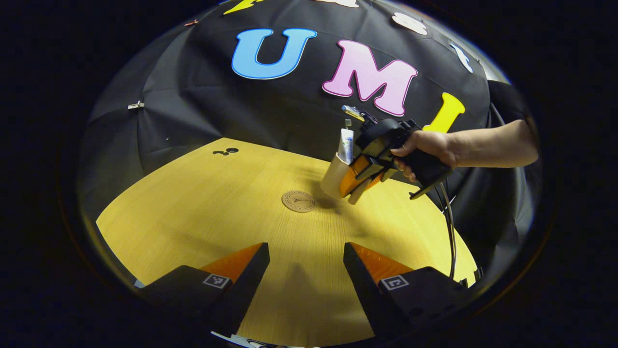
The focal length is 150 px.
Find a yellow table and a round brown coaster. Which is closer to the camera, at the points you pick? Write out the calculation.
Yellow table: pixel (217, 208), depth ~ 28.1 cm
Round brown coaster: pixel (299, 201), depth ~ 38.1 cm
Compare the depths: 28.1 < 38.1
Answer: yellow table
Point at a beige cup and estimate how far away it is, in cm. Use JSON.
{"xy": [333, 177], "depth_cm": 33.7}
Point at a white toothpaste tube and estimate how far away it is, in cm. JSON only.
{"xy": [345, 145], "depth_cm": 31.8}
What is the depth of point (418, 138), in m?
0.18
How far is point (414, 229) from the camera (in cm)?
36.1
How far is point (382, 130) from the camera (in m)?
0.20
